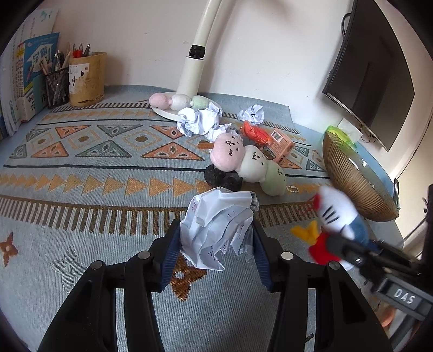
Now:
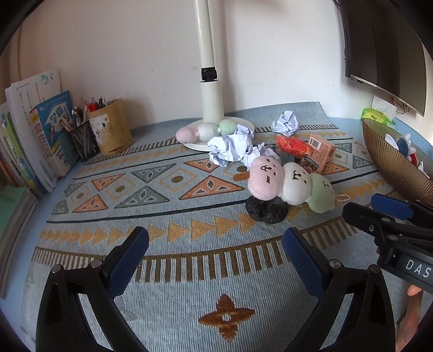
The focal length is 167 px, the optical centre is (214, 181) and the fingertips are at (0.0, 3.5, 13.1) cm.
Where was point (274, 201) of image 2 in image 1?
[231, 175]
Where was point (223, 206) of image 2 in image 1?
[182, 171]
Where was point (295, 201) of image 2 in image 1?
[250, 179]
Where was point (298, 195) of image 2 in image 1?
[253, 173]
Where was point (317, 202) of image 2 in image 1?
[269, 185]
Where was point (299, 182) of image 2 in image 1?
[257, 163]
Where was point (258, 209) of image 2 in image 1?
[216, 177]
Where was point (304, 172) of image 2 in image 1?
[262, 155]
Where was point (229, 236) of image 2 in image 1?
[185, 197]
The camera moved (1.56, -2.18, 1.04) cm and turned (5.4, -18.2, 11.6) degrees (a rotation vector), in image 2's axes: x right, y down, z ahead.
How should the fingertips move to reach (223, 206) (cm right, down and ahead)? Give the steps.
In image 1: (182, 171)
Lens distortion: small
With the camera's turn undone = (182, 171) rotated by (-5.4, 18.2, -11.6) degrees = (235, 188)
Shift in y = 188 - 206 = -18 px
Pixels from centre = 188 - 181 = 7 px
Depth = (focal length * move down - pixels from centre * move ahead) / shift = (167 * (-2.18) - 7 * 1.04) / (-18) = (-364.06 - 7.28) / (-18) = -371.34 / (-18) = 20.6 cm
Right of the camera = (x - centre x) * depth / focal length = (223 - 214) * 20.6 / 167 = 1.1 cm
Down from the camera = (y - centre y) * depth / focal length = (206 - 181) * 20.6 / 167 = 3.1 cm
Offset = (right, down, depth) - fingertips = (1.1, 3.1, 20.6) - (0.0, 3.5, 13.1) = (1.1, -0.4, 7.5) cm
Is that point where the fingertips would close? no
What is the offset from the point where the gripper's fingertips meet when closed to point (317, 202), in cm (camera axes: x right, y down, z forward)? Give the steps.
In image 1: (269, 185)
Lens distortion: too large to triangulate
Estimated depth: about 15.9 cm
Right of the camera: about 11.4 cm
Down from the camera: about 2.4 cm
Offset = (right, down, depth) - fingertips = (11.4, 2.4, 15.9) - (0.0, 3.5, 13.1) = (11.4, -1.1, 2.8) cm
Is that point where the fingertips would close? no
